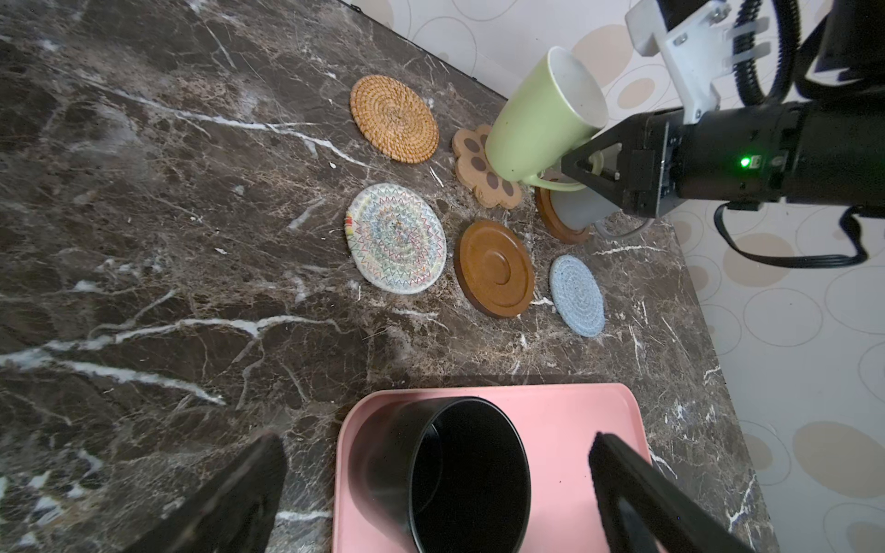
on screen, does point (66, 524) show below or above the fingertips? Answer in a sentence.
Point (66, 524) appears below the fingertips in the frame.
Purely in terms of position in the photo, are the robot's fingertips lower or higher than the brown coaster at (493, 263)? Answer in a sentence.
The robot's fingertips are lower in the photo.
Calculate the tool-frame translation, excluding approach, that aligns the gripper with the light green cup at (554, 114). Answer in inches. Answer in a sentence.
In the gripper's own frame, pointing the fingers straight at the light green cup at (554, 114) calls for a shift of 4.2in right and 3.4in up.
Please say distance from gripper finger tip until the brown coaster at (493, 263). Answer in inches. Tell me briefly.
10.9in, roughly.
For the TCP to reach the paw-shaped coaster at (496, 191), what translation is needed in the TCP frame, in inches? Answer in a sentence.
Move the gripper 3.1in right, 0.1in up and 13.4in forward.
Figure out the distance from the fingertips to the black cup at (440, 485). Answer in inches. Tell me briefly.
6.9in in a straight line.
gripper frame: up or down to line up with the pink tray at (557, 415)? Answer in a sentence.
For pointing at the pink tray at (557, 415), the required vertical shift in the tool frame is down.
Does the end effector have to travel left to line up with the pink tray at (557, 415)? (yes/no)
no
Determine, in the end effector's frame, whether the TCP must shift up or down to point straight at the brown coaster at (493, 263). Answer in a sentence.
In the gripper's frame, pointing straight at the brown coaster at (493, 263) requires the gripper to move down.
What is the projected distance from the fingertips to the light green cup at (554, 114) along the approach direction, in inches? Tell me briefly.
About 9.6in along the axis.
